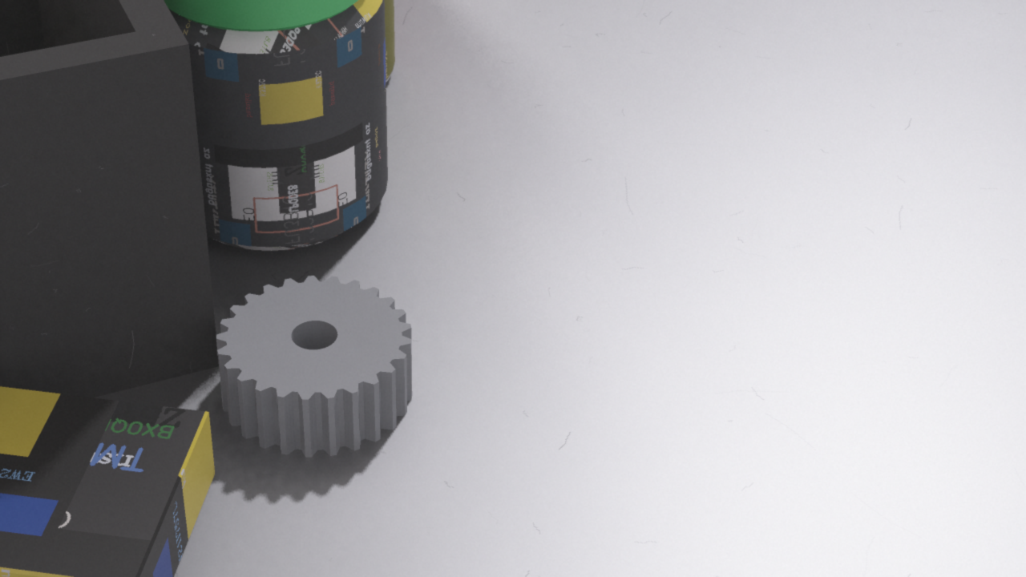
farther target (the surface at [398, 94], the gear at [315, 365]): surface at [398, 94]
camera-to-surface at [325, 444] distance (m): 0.575
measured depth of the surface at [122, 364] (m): 0.591
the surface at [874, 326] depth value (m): 0.632
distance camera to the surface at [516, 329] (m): 0.626
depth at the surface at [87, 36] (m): 0.623
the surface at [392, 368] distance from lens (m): 0.573
